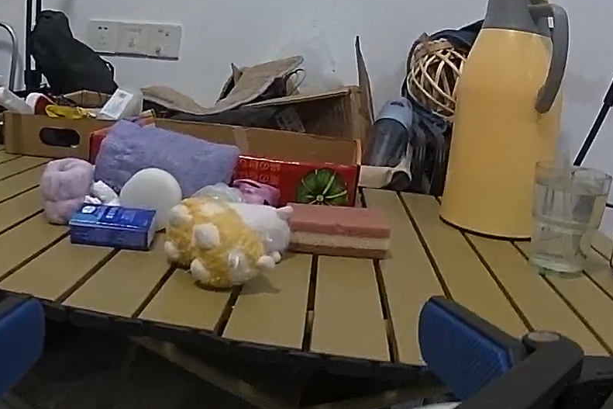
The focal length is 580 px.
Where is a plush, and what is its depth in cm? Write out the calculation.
Position in the image: (67, 179)
Edge pixels: (40, 184), (86, 196)
Apparent span = sqrt((86 - 40)^2 + (196 - 184)^2) = 48 px
Actual span ≈ 4.9 cm
Depth = focal length * actual span / apparent span = 580 * 4.9 / 48 = 59.2 cm
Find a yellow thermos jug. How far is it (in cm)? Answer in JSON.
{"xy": [505, 119], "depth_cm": 61.9}
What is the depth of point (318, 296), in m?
0.452
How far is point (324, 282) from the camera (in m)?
0.483
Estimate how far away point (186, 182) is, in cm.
59.1
